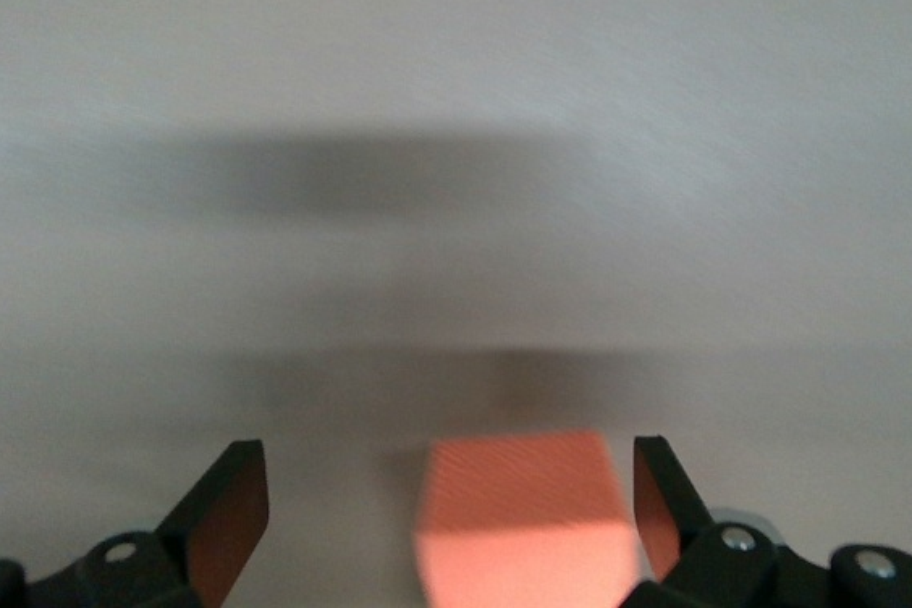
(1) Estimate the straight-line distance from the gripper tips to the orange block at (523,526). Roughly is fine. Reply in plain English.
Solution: 4 centimeters in a straight line.
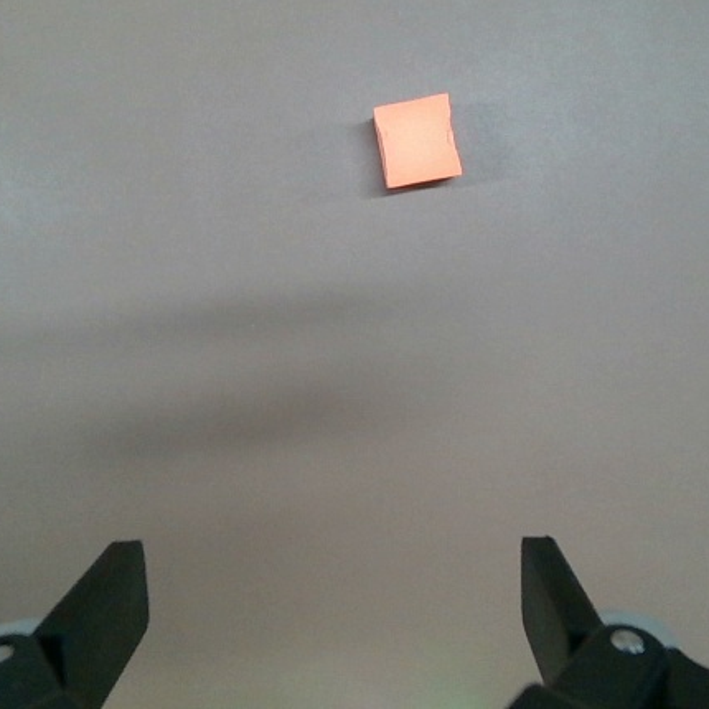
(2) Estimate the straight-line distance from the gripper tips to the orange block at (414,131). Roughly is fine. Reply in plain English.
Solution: 40 centimeters in a straight line.
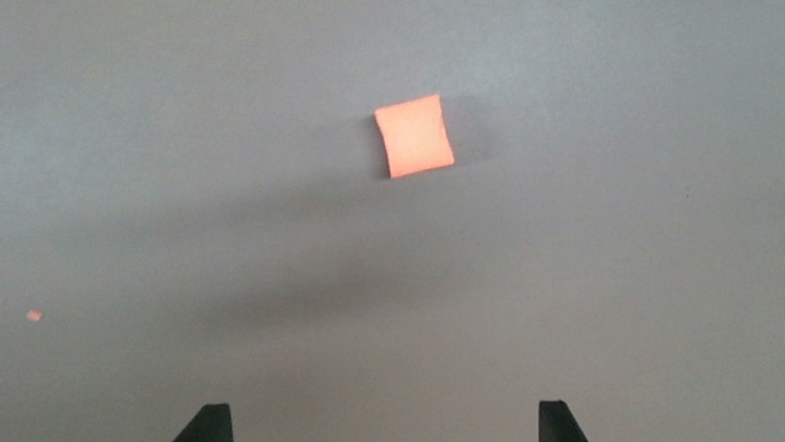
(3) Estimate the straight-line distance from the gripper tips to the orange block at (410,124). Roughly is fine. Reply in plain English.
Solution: 35 centimeters in a straight line.
